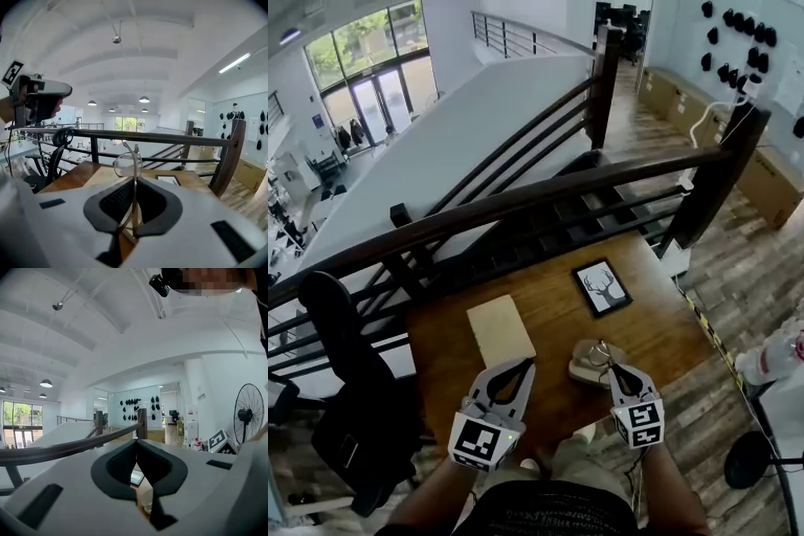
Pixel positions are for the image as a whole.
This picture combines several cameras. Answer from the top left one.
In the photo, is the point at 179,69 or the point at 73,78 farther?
the point at 73,78

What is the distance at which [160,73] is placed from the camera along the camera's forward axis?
304.2cm

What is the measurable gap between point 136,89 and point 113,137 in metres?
5.04

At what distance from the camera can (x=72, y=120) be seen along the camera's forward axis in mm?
5355

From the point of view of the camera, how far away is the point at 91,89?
4594 millimetres

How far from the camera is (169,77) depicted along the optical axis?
10.198 feet

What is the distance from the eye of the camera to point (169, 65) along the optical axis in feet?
8.02

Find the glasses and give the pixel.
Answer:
[127,163]

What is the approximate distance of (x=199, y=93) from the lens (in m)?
2.39

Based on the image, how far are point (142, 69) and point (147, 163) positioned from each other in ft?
12.46

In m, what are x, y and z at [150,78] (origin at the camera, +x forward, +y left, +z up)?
(3.519, -0.813, 2.849)

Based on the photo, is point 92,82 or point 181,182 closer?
point 181,182

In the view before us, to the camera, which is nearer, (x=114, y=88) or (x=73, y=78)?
(x=73, y=78)

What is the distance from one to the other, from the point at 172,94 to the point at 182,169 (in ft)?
8.93

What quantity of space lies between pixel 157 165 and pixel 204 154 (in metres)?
2.17

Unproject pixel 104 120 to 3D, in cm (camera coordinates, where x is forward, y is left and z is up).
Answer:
(668.6, 263.6, 117.2)

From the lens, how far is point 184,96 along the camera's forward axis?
7.132 feet

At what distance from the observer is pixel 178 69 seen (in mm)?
2004
